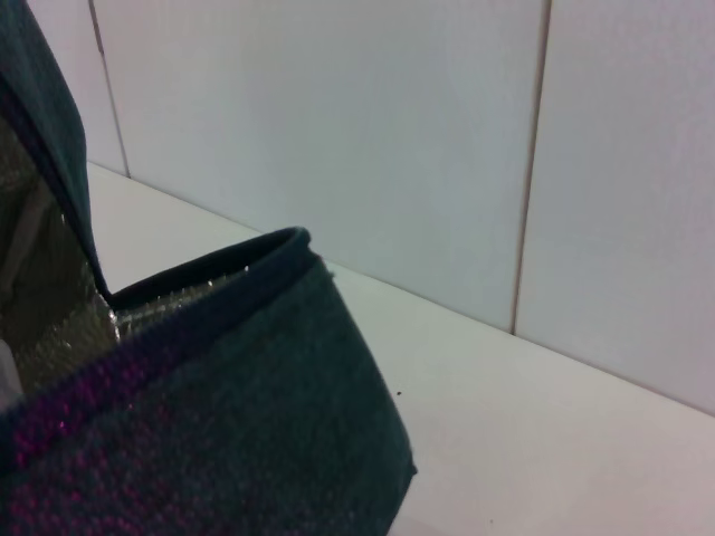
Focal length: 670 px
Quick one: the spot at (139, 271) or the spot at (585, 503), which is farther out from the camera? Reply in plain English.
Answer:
I'd go with the spot at (139, 271).
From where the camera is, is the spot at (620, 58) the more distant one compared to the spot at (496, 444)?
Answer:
no
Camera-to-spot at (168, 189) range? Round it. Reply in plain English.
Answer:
Looks like 54 cm.
